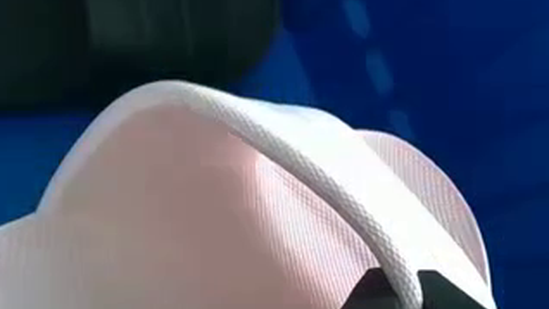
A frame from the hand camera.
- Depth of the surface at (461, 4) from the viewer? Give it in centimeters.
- 24.0 cm
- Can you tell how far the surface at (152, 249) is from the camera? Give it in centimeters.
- 14.9 cm
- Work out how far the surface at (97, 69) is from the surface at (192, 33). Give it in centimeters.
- 4.6 cm
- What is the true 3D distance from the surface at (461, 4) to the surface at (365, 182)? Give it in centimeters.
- 16.6 cm
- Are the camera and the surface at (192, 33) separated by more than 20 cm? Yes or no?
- yes
